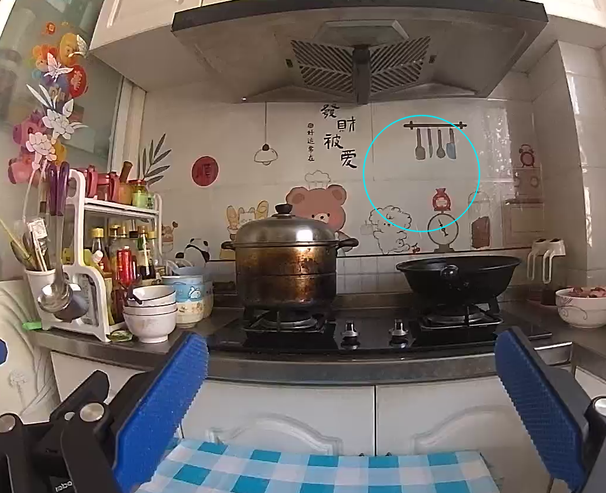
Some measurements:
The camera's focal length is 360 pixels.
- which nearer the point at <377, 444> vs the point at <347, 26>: point at <377, 444>
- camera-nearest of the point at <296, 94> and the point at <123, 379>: point at <123, 379>
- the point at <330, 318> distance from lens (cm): 90
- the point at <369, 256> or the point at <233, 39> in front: point at <233, 39>
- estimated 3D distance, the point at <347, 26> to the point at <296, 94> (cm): 45
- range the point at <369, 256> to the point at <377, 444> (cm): 63
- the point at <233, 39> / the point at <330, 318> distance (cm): 75
